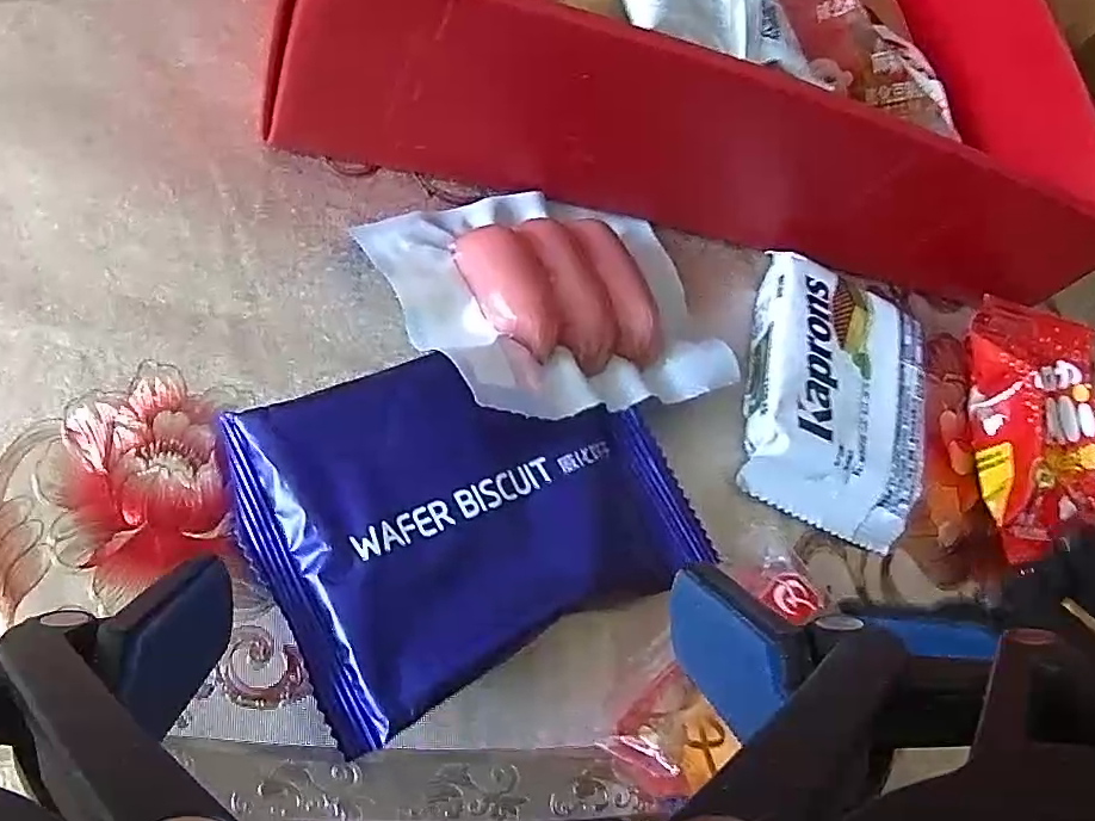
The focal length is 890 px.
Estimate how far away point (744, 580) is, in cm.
22.0
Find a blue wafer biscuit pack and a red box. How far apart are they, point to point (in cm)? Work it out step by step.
Blue wafer biscuit pack: pixel (459, 545), depth ~ 18.5 cm
Red box: pixel (638, 128), depth ~ 21.4 cm
Offset in the image plane ~ 10.7 cm
Depth offset = 21.4 - 18.5 = 2.9 cm
Distance = sqrt(offset in the image plane**2 + depth offset**2) = sqrt(10.7**2 + 2.9**2) = 11.1 cm
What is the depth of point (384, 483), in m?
0.18
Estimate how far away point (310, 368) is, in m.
0.21
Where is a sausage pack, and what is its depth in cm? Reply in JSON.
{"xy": [555, 295], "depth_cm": 21.2}
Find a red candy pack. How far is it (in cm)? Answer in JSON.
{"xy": [1038, 426], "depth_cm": 24.0}
